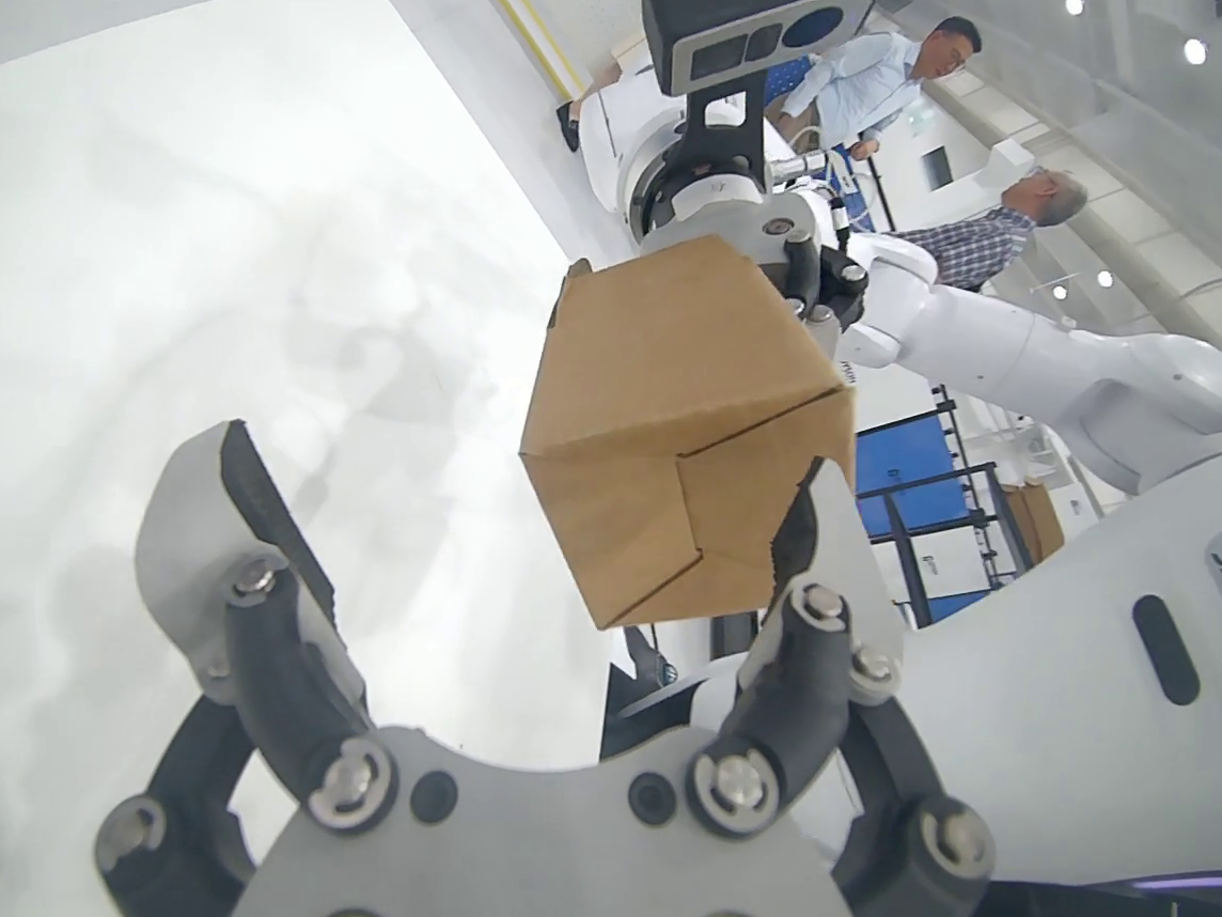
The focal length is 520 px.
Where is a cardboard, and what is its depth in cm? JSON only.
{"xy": [682, 410], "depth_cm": 12.3}
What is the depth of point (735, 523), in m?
0.14
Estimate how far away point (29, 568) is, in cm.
19.0
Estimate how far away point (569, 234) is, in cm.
218.2
